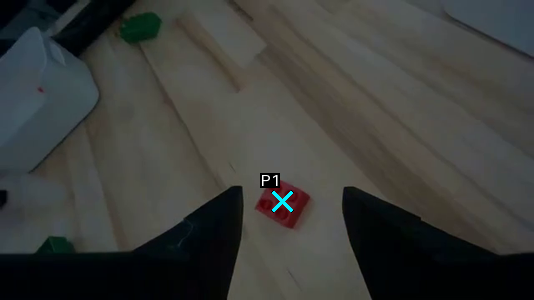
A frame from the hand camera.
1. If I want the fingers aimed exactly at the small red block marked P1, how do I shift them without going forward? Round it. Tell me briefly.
The move is 0 cm to the left and 6 cm down.
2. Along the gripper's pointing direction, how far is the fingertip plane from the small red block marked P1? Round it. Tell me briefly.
9 cm in the pointing direction.
